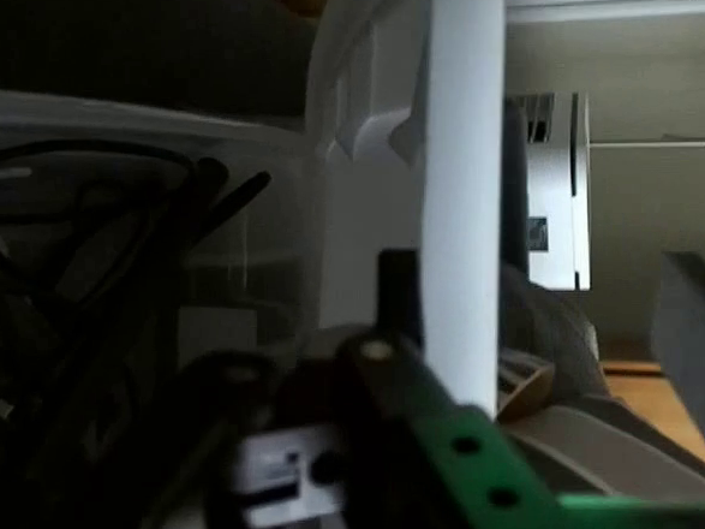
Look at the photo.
1. Based on this photo, what's the distance between the surface at (683,5) and the surface at (643,507)?
Around 2.64 meters
2. Report the point-to-point distance between the surface at (168,370) and the surface at (272,251).
Around 0.13 meters
3. Is the surface at (683,5) nearer than 4 meters to the camera or not?
Yes
4. How much distance separates the camera from the surface at (168,370)?
Around 0.71 meters
5. Tell me the distance between the surface at (649,224) and the surface at (692,242).
Around 0.14 meters
6. what depth is the surface at (692,242) at
Around 2.64 meters
